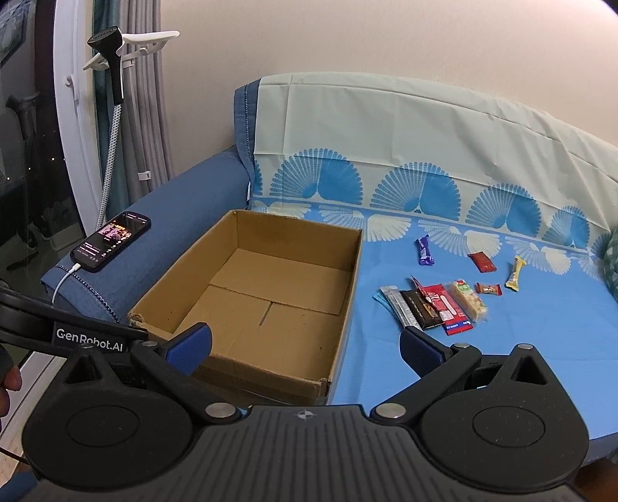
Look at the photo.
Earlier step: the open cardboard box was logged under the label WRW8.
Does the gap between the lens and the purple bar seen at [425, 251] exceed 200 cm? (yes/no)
no
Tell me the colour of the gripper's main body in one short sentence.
The gripper's main body is black.
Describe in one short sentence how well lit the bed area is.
The bed area is brightly and fairly evenly lit.
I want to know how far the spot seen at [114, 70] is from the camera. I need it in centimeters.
approx. 56.2 cm
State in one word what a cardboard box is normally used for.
Storage
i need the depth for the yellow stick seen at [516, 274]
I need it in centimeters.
approx. 57.7 cm
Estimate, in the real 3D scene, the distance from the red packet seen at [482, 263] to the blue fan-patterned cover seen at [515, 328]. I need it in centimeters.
approx. 21.7 cm
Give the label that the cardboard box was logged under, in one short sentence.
The cardboard box was logged under the label WRW8.
